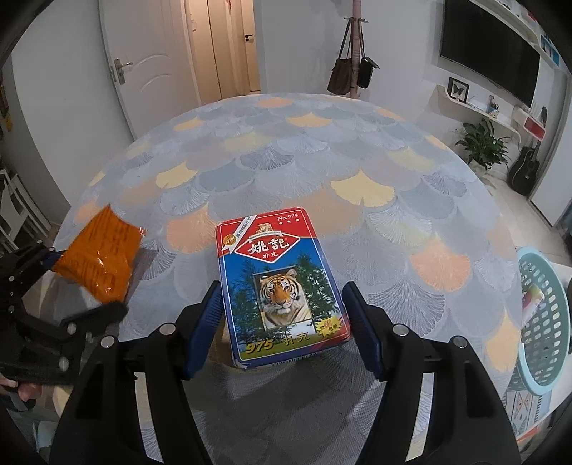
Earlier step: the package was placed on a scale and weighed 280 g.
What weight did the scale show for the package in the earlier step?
The scale showed 280 g.
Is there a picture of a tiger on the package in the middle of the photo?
Yes, there is.
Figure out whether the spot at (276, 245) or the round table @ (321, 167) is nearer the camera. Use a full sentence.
Of the round table @ (321, 167) and the spot at (276, 245), the camera is closer to the spot at (276, 245).
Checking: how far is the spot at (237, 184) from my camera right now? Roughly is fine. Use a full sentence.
Along the camera's viewing axis, the spot at (237, 184) is 19 centimetres out.
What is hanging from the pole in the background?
Dark bags
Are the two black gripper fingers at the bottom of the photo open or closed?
The gripper is open, with its fingers spread apart.
